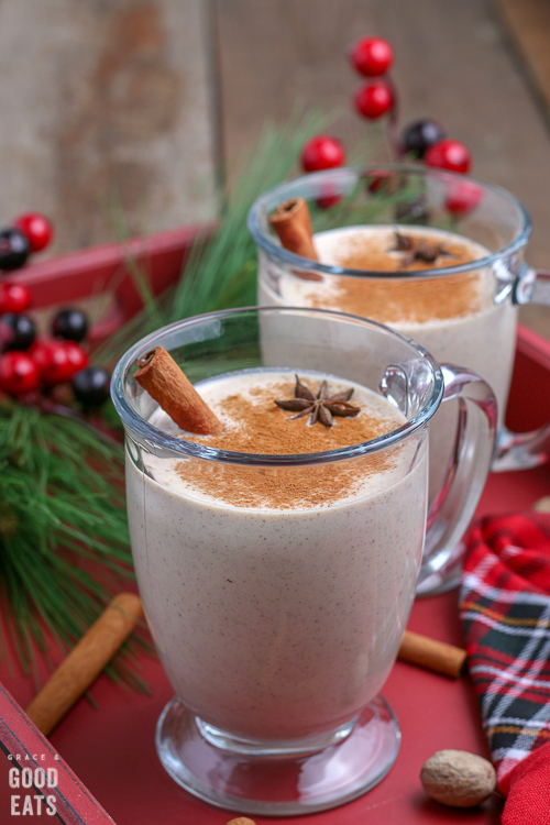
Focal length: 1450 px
- Depth-wise, which is further back, the glass mug at (293, 567) or pixel (510, 274)?
- Pixel (510, 274).
- Let me know how far beyond the eggnog at (278, 557) pixel (525, 528) sits along the viewing direction.
- 133 mm.
- Can you tell me which is farther away, the cinnamon stick in mug at (175, 393) or the cinnamon stick at (85, 661)?
- The cinnamon stick.
- Could you estimate how far the star anise on foam at (318, 404) is from the camera?
- 403 mm.
- whether pixel (189, 481) is farther from the viewer than pixel (415, 208)
Answer yes or no.
- No.
